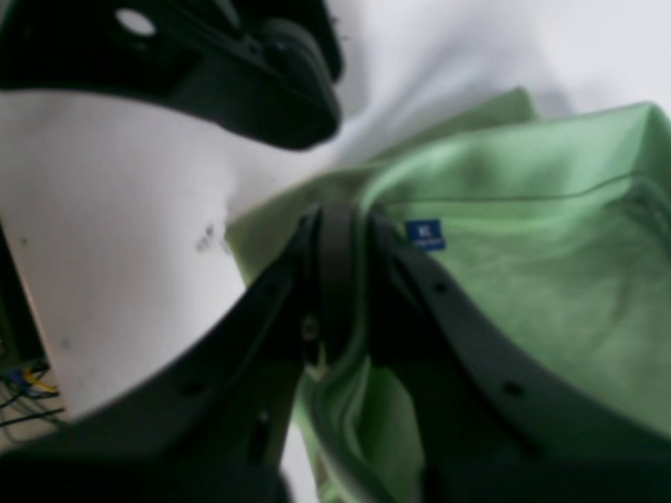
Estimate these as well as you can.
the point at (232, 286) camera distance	18.5 centimetres
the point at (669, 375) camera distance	14.3 centimetres
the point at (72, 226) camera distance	19.4 centimetres
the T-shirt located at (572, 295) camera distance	15.2 centimetres
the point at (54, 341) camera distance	19.2 centimetres
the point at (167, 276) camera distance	18.8 centimetres
